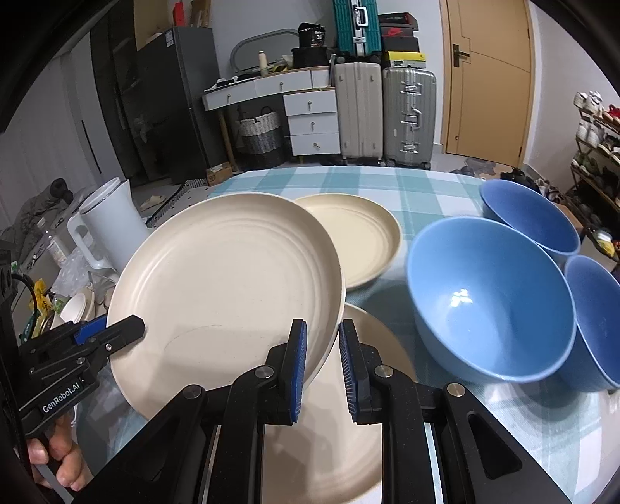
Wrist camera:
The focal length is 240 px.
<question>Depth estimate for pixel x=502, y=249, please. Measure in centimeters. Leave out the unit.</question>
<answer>21.1</answer>
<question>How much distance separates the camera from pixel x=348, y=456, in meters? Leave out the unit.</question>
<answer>0.151</answer>
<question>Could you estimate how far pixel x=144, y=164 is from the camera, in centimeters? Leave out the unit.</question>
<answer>197.2</answer>
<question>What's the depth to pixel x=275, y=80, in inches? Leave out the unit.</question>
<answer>50.6</answer>
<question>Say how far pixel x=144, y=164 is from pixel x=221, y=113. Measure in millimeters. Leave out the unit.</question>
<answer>1245</answer>
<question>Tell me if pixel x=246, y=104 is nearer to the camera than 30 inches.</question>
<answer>nope</answer>
